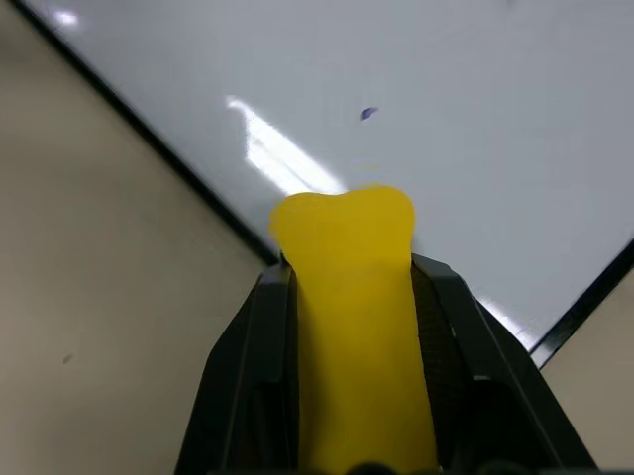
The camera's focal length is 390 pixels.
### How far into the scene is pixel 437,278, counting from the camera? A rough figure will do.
About 0.08 m.

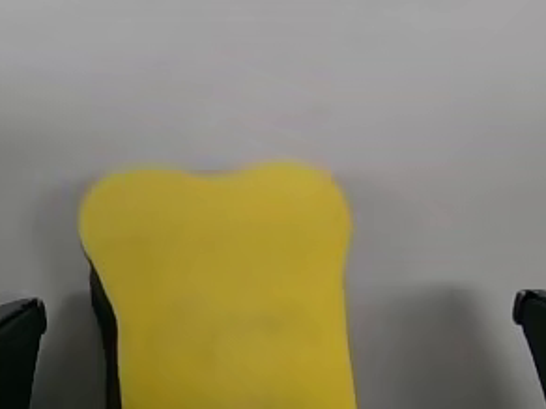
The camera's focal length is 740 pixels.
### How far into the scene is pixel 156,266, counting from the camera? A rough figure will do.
About 0.10 m.

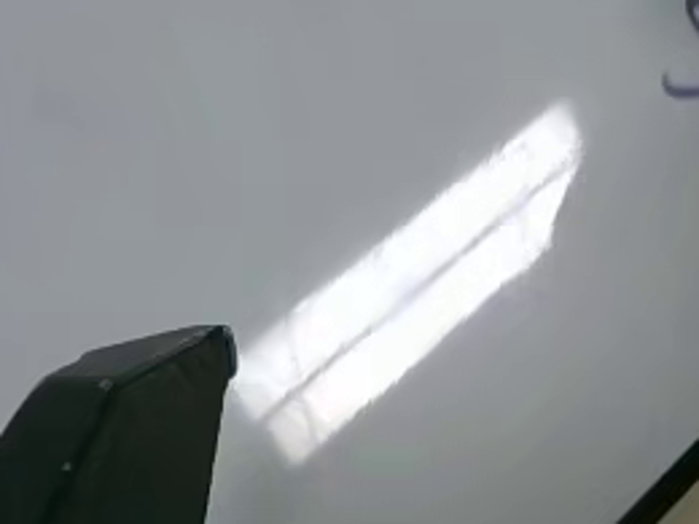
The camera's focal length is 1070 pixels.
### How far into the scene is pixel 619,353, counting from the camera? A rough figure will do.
About 0.18 m.

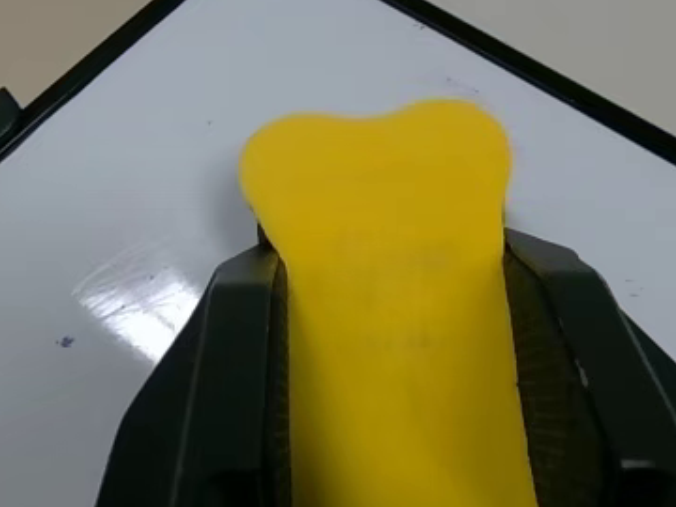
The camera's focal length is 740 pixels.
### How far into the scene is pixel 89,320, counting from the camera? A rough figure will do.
About 0.12 m.

